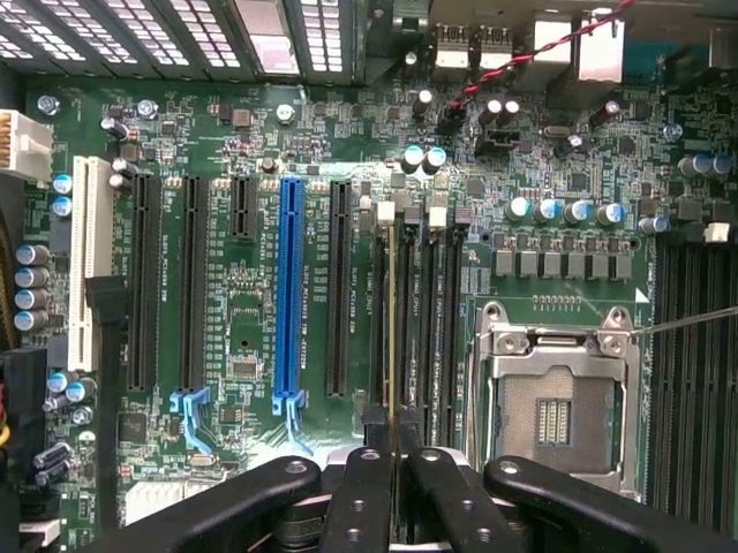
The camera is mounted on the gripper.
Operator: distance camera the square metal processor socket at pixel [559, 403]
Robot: 19.8 centimeters
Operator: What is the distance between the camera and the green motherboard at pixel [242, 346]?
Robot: 19.6 centimeters
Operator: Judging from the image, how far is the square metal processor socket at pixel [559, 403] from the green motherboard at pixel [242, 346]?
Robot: 14.1 centimeters
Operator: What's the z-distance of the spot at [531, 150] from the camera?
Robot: 19.9 centimeters
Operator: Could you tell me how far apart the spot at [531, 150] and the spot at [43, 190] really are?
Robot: 21.2 centimeters
